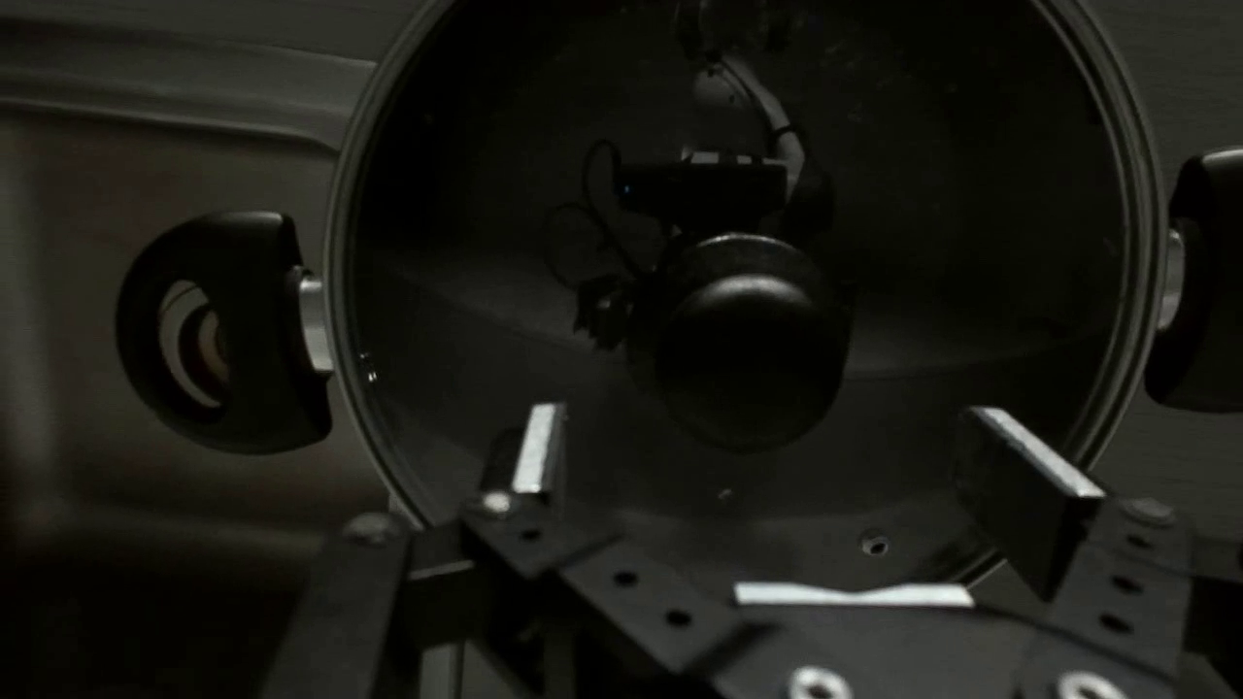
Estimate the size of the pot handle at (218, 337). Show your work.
Real size ≈ 7.7 cm
Edges: (192, 219), (245, 452)
Size in pixels = √((245 - 192)² + (452 - 219)²) = 239 px
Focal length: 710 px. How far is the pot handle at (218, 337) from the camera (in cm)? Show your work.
Depth = focal length · real size / size in pixels = 710 · 7.7 / 239 = 22.9 cm
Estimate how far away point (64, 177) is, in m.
0.495
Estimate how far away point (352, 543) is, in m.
0.103
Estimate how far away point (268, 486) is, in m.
0.568
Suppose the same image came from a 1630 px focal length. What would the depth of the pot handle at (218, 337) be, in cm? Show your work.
Depth = focal length · real size / size in pixels = 1630 · 7.7 / 239 = 52.5 cm
